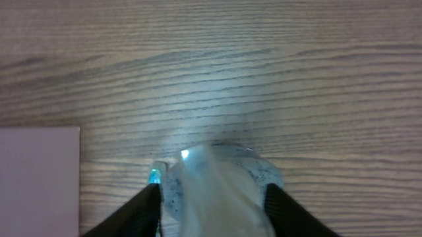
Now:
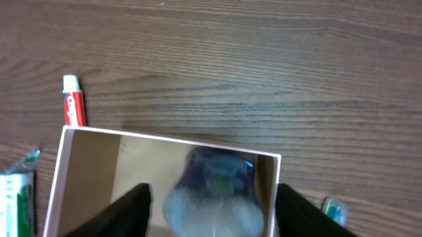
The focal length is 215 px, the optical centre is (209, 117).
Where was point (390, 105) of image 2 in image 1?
[209, 52]
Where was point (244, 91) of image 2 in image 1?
[53, 62]
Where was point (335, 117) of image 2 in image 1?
[154, 75]
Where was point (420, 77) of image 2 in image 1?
[236, 17]
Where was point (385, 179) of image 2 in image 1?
[213, 133]
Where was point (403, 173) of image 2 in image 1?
[230, 123]
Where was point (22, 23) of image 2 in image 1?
out of view
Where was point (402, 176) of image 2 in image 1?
[229, 126]
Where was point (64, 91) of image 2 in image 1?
out of view
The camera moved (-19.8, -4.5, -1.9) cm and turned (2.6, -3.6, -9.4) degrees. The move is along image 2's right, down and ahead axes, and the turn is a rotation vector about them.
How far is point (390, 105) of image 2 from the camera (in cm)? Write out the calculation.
Match in image 1: (209, 52)
Lens distortion: small
Without the rotation = (209, 52) rotated by (-2.6, 3.6, 9.4) degrees = (232, 64)
Disparity in x = 232 - 390 = -158 px
Pixels from centre = 232 - 209 = 23 px
Depth = (focal length * move right - pixels from centre * move ahead) / disparity = (215 * (-19.8) - 23 * (-1.9)) / (-158) = (-4257 - (-43.7)) / (-158) = -4213.3 / (-158) = 26.7 cm
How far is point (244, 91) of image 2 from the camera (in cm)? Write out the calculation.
Match in image 1: (53, 62)
Lens distortion: small
Without the rotation = (53, 62) rotated by (-2.6, 3.6, 9.4) degrees = (84, 52)
Disparity in x = 84 - 244 = -160 px
Pixels from centre = 84 - 209 = -125 px
Depth = (focal length * move right - pixels from centre * move ahead) / disparity = (215 * (-19.8) - (-125) * (-1.9)) / (-160) = (-4257 - 237.5) / (-160) = -4494.5 / (-160) = 28.1 cm
